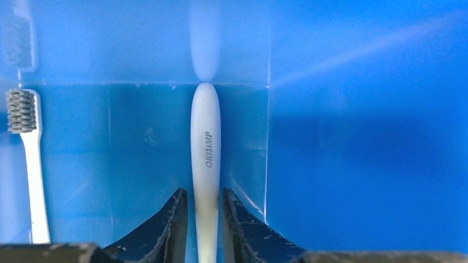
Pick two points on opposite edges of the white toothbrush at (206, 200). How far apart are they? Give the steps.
Actual size ≈ 1.2 cm
Endpoints: (194, 200), (218, 200)
Apparent size = 218 - 194 = 24 px
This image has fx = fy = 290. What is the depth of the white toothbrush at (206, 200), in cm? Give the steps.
Distance = focal length × actual size / apparent size = 290 × 1.2 / 24 = 14.5 cm
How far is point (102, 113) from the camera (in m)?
0.146
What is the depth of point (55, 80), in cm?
14.2
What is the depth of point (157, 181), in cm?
15.3
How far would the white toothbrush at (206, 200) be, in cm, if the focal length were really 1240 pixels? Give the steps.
Distance = focal length × actual size / apparent size = 1240 × 1.2 / 24 = 62.0 cm
